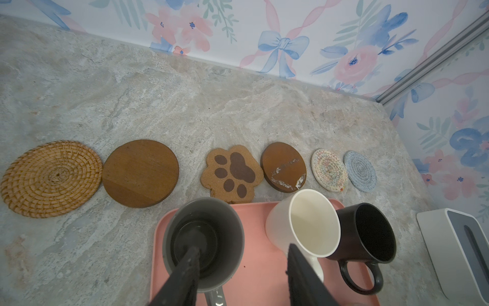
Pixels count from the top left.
Input: The cream woven coaster near 329,169: still ahead of the fingertips after they advance 630 mm in the direction they face?
Output: Nope
Input: How far is the scuffed wooden round near 283,169 beyond where the jaws currently end, along the gripper axis? Report lengths in millimetres.
Output: Roughly 244 mm
Input: So is the scuffed wooden round near 283,169 left of the fingers, or right of them?
Output: Right
Input: Relative to the TCP, is the paw coaster near 232,172 off to the right?
Output: Nope
Input: Relative to the hand, does the cream woven coaster near 329,169 fall on the left or right?
Output: Right
